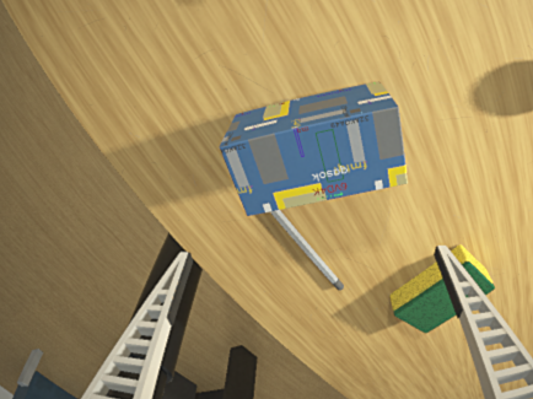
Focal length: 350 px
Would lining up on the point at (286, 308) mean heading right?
no
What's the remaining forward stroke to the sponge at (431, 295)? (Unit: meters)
approximately 0.111 meters
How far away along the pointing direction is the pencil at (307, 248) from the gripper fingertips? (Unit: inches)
approximately 5.3 inches
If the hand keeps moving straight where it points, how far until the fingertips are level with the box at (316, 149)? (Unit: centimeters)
approximately 8.6 centimeters
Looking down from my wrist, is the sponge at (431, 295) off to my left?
no
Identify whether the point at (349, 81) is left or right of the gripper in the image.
right
